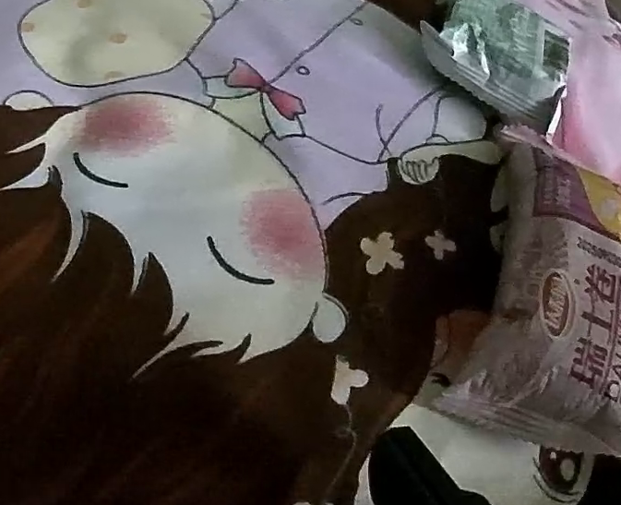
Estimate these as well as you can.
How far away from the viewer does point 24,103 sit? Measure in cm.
14.9
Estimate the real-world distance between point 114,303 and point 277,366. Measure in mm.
43
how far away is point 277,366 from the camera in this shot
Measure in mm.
137
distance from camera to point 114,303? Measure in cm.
13.0
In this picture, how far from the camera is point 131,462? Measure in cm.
11.4
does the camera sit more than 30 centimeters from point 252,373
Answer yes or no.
No
